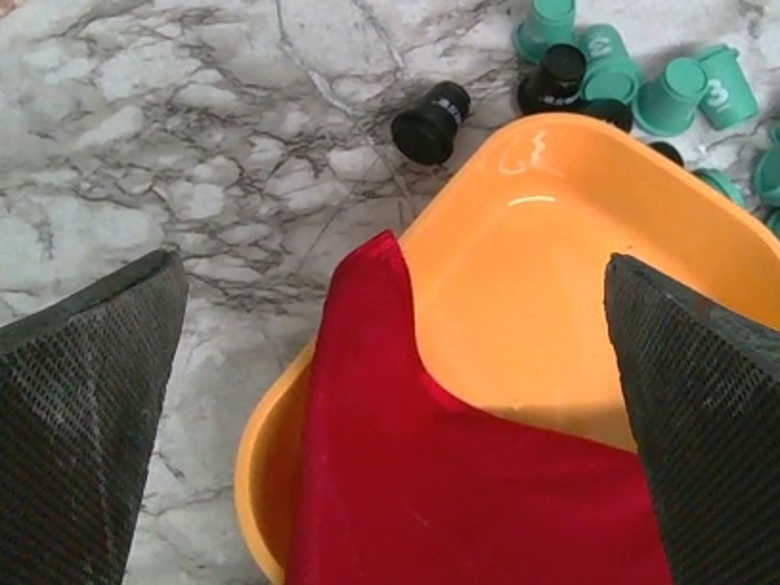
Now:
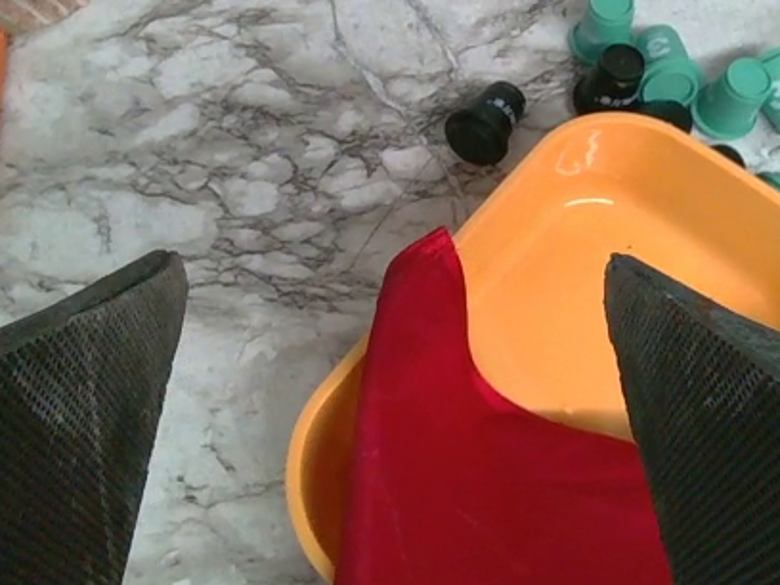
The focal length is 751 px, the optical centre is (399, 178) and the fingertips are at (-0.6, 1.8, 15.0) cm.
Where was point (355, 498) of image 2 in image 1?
[305, 502]
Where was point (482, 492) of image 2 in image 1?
[433, 491]
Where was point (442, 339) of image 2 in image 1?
[390, 340]
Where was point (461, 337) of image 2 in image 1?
[409, 338]
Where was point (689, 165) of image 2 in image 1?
[629, 163]
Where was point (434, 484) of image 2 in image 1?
[384, 485]
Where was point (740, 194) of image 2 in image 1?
[678, 190]
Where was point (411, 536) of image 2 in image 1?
[361, 538]
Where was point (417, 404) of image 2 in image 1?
[366, 406]
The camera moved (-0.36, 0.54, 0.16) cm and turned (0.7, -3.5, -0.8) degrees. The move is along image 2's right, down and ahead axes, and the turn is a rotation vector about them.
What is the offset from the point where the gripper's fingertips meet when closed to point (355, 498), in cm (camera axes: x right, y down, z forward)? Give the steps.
In image 1: (305, 502)
Lens distortion: small, but the point shifts too little to triangulate reliably
Estimated depth ≈ 26.8 cm
Right of the camera = (x - centre x) · depth / focal length = (355 - 399) · 26.8 / 751 = -1.6 cm
Down from the camera = (y - centre y) · depth / focal length = (498 - 178) · 26.8 / 751 = 11.4 cm
From the fingertips = (right, down, depth) - fingertips = (-1.6, 11.4, 26.8) - (-0.6, 1.8, 15.0) = (-1.0, 9.6, 11.8) cm
Between the fingers? no
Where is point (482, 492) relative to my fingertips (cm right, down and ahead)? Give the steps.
In image 1: (433, 491)
Lens distortion: small
With the camera's turn undone = (433, 491) rotated by (-0.7, 3.5, 0.8) degrees = (475, 504)
Shift in y = 504 - 492 = 12 px
Pixels from centre = 504 - 178 = 326 px
Depth = (focal length · move down - pixels from centre · move ahead) / shift = (751 · 0.54 - 326 · 0.16) / 12 = (405.54 - 52.16) / 12 = 353.38 / 12 = 29.4 cm
Right of the camera = (x - centre x) · depth / focal length = (482 - 399) · 29.4 / 751 = 3.2 cm
Down from the camera = (y - centre y) · depth / focal length = (492 - 178) · 29.4 / 751 = 12.3 cm
From the fingertips = (right, down, depth) - fingertips = (3.2, 12.3, 29.4) - (-0.6, 1.8, 15.0) = (3.8, 10.5, 14.4) cm
Between the fingers? no
